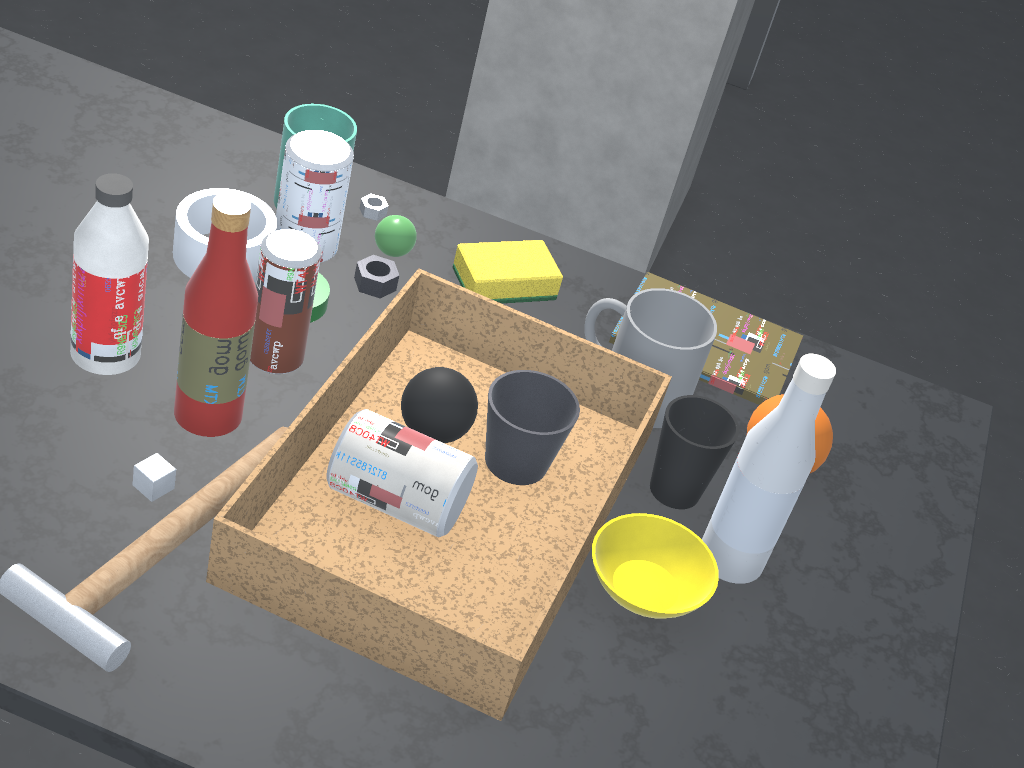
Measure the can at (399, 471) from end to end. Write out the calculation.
Actual size: about 11.9 cm
Edges: (336, 443), (465, 501)
Apparent size = sqrt((465 - 336)^2 + (501 - 443)^2) = 141 px
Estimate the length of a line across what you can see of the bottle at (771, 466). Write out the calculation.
Actual size: about 5.9 cm
Edges: (739, 452), (804, 482)
Apparent size = sqrt((804 - 739)^2 + (482 - 452)^2) = 72 px
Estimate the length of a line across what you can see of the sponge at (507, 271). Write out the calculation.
Actual size: about 10.4 cm
Edges: (456, 274), (558, 270)
Apparent size = sqrt((558 - 456)^2 + (274 - 270)^2) = 102 px
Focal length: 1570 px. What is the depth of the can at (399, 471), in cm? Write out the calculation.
Distance from the camera = focal length * actual size / apparent size = 1570 * 11.9 / 141 = 132.5 cm
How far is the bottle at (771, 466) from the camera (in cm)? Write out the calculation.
Distance from the camera = focal length * actual size / apparent size = 1570 * 5.9 / 72 = 128.7 cm
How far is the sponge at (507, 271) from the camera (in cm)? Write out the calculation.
Distance from the camera = focal length * actual size / apparent size = 1570 * 10.4 / 102 = 160.1 cm
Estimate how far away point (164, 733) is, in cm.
114.4
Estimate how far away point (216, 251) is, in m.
1.26
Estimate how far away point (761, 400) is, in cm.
155.8
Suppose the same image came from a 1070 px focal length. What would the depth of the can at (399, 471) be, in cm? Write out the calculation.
Distance from the camera = focal length * actual size / apparent size = 1070 * 11.9 / 141 = 90.3 cm
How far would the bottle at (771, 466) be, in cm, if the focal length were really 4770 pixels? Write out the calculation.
Distance from the camera = focal length * actual size / apparent size = 4770 * 5.9 / 72 = 390.9 cm
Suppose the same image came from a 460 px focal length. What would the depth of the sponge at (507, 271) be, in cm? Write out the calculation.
Distance from the camera = focal length * actual size / apparent size = 460 * 10.4 / 102 = 46.9 cm
